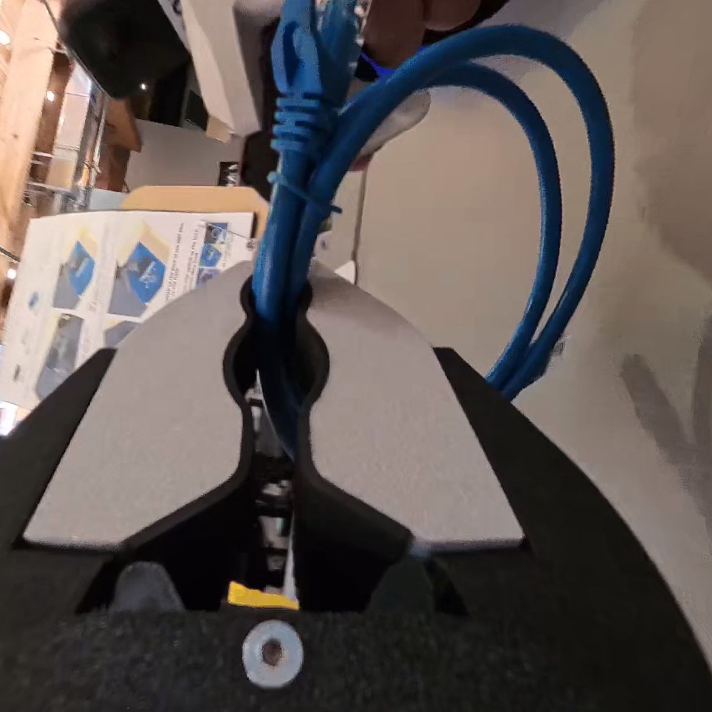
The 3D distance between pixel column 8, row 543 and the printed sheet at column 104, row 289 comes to 63.0 cm.
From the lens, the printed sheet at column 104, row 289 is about 60.7 cm away.
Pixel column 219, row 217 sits 57.2 cm from the camera.
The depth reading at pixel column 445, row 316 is 36.0 cm.
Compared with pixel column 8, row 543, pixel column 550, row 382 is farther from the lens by 18.9 cm.
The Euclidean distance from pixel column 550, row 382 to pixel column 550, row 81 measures 16.1 cm.
